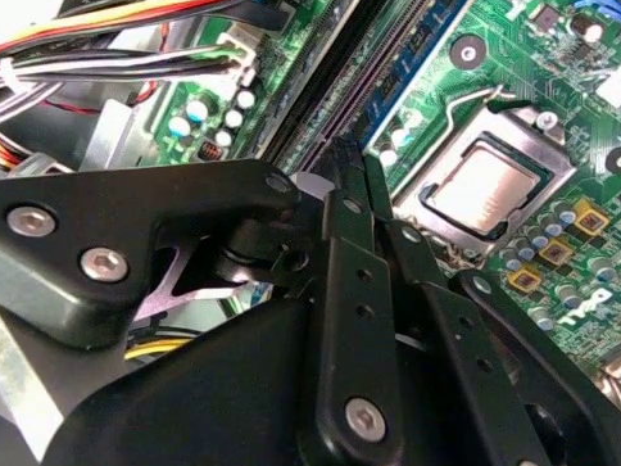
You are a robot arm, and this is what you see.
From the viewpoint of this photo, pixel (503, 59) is 168 millimetres away.
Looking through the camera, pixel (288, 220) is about 117 millimetres away.
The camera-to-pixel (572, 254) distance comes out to 215 millimetres.
